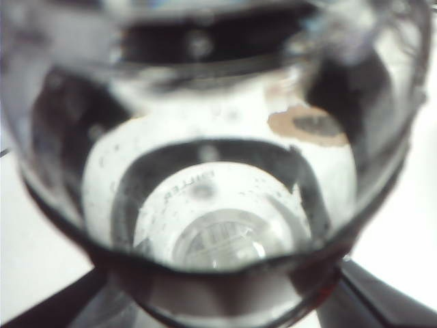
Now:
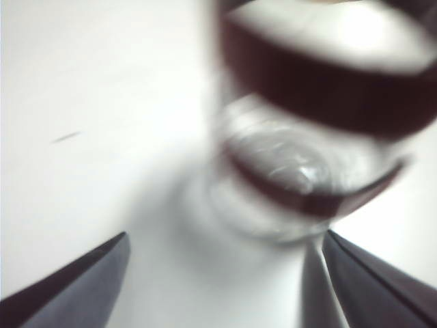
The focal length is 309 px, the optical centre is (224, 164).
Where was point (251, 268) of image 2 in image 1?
out of view
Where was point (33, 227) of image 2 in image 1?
out of view
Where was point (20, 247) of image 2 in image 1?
out of view
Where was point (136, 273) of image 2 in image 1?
out of view
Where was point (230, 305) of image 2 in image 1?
out of view
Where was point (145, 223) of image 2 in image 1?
out of view
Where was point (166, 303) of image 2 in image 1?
out of view
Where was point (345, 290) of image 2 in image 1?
on the gripper
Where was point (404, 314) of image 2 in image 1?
on the gripper
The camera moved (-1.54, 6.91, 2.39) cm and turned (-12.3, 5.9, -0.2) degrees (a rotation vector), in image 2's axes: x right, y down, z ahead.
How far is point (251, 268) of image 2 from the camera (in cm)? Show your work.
In image 1: out of view, so can't triangulate
Depth by eye ≈ 11.8 cm
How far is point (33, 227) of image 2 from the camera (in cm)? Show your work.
In image 1: out of view, so can't triangulate
Depth by eye ≈ 12.6 cm
